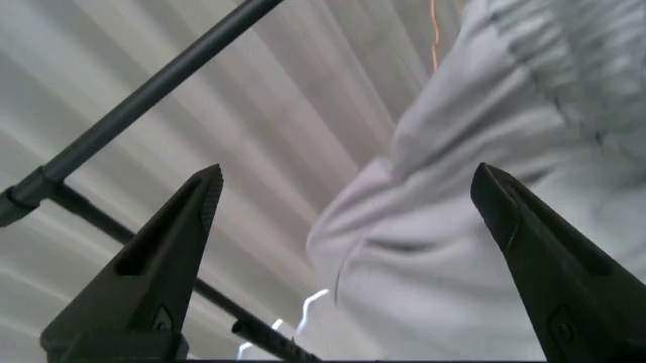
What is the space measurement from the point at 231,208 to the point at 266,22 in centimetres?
60.2

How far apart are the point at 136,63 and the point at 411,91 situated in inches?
33.44

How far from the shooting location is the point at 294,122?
106.3 cm

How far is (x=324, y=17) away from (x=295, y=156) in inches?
17.42

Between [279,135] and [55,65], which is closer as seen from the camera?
[55,65]

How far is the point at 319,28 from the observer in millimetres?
954

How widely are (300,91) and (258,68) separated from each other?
14.6cm

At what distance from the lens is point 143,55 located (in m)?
0.83

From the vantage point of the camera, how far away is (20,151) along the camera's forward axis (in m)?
0.85

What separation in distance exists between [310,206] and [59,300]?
885mm

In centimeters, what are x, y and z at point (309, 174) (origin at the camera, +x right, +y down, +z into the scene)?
(-3.5, -2.7, 116.3)

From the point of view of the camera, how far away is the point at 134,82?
0.85m

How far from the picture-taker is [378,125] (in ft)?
3.79

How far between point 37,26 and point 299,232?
3.122ft

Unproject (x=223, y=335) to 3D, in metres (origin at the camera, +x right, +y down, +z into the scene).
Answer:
(-0.407, 0.652, 1.372)

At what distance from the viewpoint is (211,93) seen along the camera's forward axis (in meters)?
0.94

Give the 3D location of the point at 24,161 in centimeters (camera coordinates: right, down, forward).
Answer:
(-79.7, -5.6, 86.6)

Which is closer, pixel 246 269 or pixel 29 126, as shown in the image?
pixel 29 126

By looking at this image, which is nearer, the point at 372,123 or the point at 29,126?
the point at 29,126

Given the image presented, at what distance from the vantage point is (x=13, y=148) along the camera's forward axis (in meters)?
0.84

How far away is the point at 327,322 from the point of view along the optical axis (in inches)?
52.00
